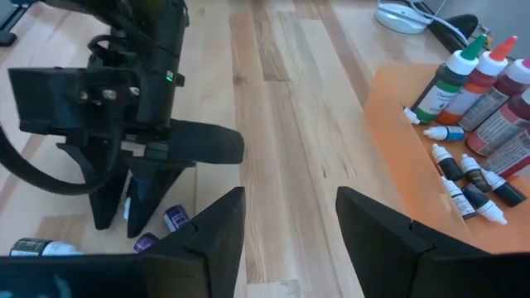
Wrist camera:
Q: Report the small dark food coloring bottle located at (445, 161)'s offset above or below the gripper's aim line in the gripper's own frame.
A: 6.3cm down
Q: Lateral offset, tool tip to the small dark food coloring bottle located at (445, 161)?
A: 19.5cm to the right
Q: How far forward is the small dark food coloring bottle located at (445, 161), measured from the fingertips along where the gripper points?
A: 18.8cm
